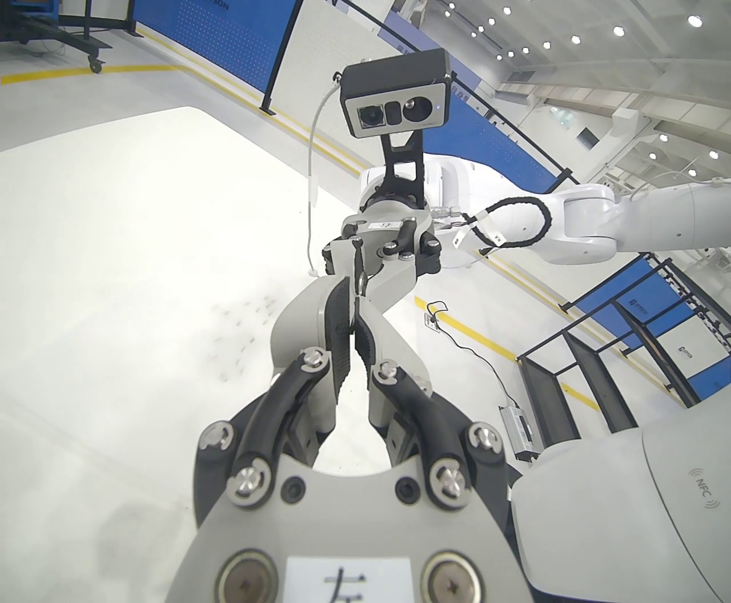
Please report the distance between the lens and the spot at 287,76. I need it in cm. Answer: 244.2cm
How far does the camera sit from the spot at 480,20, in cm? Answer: 455.4cm
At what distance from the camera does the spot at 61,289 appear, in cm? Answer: 22.1cm
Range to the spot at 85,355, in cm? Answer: 20.5cm
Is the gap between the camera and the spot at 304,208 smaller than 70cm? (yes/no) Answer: yes
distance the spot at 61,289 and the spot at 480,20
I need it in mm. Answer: 7159mm
